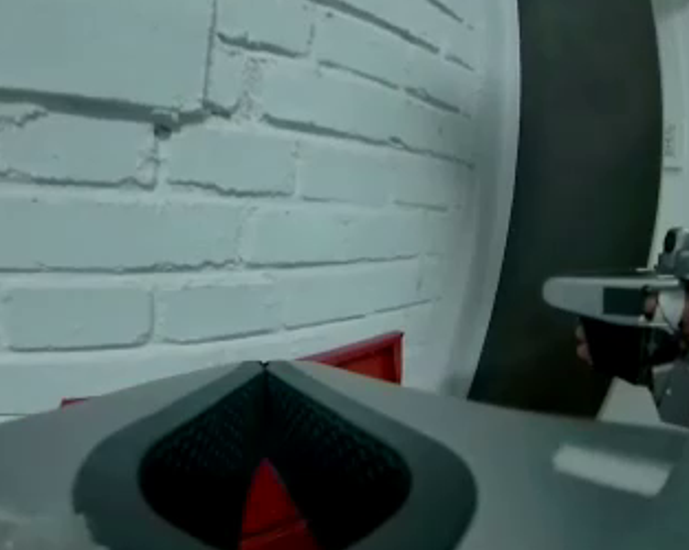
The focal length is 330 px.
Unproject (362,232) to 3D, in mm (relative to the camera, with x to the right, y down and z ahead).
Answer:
(19, -43, 348)

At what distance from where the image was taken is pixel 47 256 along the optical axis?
0.549ft

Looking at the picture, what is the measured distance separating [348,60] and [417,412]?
0.298 metres

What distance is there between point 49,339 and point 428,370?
0.489 metres

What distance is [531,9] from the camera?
0.391m

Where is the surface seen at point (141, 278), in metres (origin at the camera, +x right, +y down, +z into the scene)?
(-0.147, 0.009, 0.218)

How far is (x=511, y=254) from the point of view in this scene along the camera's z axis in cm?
50.0

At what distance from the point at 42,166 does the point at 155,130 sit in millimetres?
82

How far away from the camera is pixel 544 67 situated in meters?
0.407

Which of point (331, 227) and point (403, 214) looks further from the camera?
point (403, 214)

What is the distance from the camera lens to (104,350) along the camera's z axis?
0.217 m

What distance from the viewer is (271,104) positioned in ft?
0.781

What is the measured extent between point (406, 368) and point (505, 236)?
9.27 inches

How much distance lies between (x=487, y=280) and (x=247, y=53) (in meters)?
0.453

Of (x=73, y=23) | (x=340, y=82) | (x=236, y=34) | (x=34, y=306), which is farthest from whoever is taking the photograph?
(x=340, y=82)

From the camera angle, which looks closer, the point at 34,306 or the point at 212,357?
the point at 34,306

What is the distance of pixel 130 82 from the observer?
16.1cm

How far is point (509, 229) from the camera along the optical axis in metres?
0.496

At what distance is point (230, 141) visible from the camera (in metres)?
0.226

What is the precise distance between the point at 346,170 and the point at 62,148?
0.798 ft

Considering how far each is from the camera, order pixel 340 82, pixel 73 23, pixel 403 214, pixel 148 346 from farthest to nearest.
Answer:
pixel 403 214
pixel 340 82
pixel 148 346
pixel 73 23

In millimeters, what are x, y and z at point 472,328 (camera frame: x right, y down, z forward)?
(195, 85, 534)

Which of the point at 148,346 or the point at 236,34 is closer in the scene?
the point at 236,34
